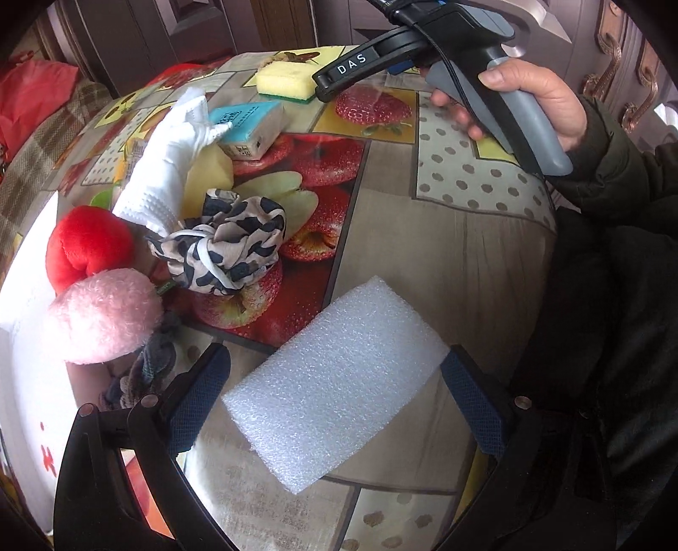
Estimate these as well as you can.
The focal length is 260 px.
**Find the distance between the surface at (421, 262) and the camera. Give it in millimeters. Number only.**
133

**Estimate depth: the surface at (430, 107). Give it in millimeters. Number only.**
196

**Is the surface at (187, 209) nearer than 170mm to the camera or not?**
yes

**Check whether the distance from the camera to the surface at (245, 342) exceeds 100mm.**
yes

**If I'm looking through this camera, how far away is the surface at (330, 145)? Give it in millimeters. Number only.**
175

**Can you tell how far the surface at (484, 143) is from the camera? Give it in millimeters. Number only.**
167

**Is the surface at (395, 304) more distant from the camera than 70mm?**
yes

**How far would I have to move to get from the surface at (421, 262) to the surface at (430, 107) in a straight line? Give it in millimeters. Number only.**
170

